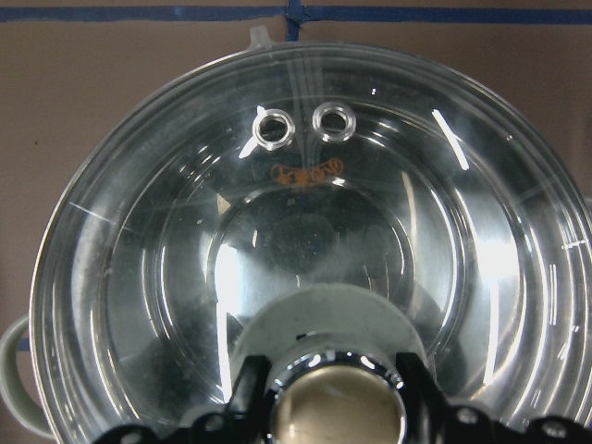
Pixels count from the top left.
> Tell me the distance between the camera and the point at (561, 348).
About 193 millimeters
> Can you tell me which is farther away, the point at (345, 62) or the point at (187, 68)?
The point at (187, 68)
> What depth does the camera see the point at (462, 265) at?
About 226 millimeters
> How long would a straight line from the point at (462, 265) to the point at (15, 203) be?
About 305 millimeters
